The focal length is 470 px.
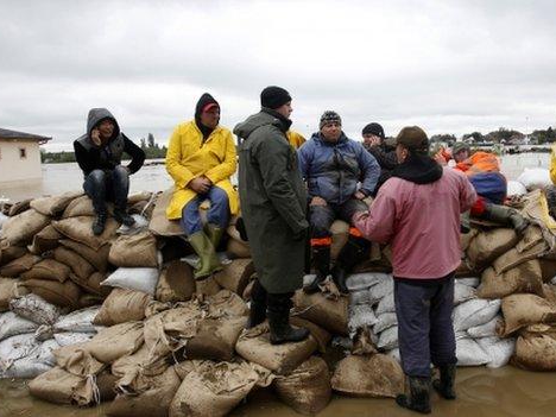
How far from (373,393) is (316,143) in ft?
6.31

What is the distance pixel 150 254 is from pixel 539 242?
3025 millimetres

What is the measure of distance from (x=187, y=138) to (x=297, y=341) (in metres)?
1.91

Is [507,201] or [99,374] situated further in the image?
[507,201]

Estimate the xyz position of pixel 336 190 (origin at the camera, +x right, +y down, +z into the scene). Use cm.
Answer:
(46, -14, 368)

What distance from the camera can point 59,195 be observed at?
4473 mm

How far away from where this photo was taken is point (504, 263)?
3.50 meters

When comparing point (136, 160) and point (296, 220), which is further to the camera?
point (136, 160)

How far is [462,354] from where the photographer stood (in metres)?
3.28

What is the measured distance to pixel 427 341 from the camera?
9.00 feet

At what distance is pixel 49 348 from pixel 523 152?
20164 mm

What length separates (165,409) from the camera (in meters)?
2.88

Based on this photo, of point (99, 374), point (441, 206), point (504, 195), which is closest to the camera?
point (441, 206)

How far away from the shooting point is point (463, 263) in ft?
12.0

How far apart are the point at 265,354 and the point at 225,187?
145cm

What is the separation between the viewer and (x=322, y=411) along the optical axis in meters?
2.86

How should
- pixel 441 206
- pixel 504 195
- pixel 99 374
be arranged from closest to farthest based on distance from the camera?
pixel 441 206
pixel 99 374
pixel 504 195

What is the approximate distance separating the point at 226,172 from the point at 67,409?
2070mm

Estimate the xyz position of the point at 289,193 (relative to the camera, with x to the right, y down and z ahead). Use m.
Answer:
(0.07, -0.09, 2.74)

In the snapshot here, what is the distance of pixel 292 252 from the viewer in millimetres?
2910

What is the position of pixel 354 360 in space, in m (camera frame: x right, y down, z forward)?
(0.51, 1.02, 3.13)

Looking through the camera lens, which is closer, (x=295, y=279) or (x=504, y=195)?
(x=295, y=279)

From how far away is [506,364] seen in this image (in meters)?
3.30
